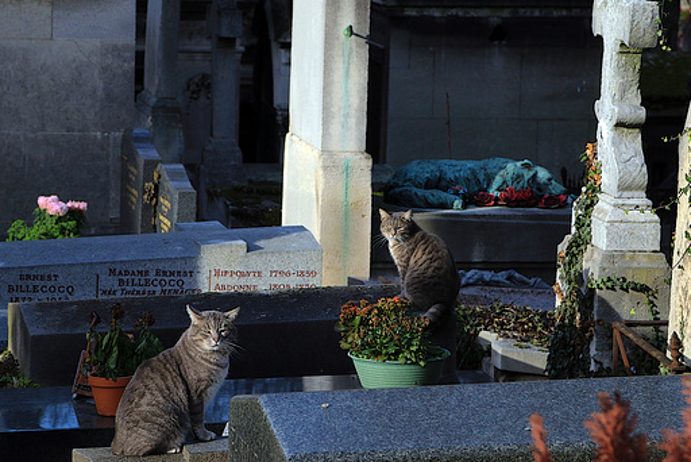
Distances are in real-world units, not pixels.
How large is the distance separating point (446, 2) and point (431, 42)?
0.57m

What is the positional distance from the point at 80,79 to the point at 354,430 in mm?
11079

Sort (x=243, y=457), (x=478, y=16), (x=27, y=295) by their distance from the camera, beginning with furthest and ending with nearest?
(x=478, y=16) → (x=27, y=295) → (x=243, y=457)

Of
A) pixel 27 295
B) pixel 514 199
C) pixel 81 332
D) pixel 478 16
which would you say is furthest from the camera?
pixel 478 16

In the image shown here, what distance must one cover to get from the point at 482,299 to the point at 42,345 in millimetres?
4922

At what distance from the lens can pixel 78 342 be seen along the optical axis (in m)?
7.54

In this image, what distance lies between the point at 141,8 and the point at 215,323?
17960 mm

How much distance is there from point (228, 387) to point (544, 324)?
2859 mm

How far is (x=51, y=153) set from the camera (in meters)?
14.6

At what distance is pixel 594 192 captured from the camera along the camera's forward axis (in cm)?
834

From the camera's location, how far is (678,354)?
6433 millimetres

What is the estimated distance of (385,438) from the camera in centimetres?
396

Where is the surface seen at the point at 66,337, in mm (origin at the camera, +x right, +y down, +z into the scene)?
(-1679, 638, 7519)

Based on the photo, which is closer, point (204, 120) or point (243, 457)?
point (243, 457)

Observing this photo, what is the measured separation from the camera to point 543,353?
8266 mm

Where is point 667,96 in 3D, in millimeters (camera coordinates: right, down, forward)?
(4104, -1713, 15997)

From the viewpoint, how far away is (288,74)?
2132 cm

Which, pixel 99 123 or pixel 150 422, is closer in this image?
pixel 150 422

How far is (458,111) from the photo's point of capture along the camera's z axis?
17.2 meters

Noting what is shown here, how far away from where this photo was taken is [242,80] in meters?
25.8

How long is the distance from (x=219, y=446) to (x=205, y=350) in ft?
1.86

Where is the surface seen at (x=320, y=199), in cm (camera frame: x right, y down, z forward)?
(-21, -27, 1048)

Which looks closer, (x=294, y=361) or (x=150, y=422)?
(x=150, y=422)
